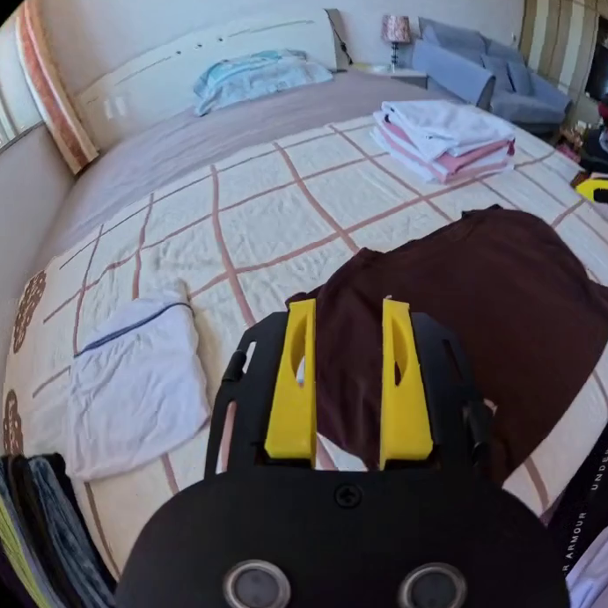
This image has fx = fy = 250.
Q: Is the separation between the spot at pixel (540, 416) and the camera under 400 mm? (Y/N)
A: Y
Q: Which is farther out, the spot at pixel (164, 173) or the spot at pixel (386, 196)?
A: The spot at pixel (164, 173) is more distant.
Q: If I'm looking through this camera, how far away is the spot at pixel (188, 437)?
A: 291 mm, roughly.
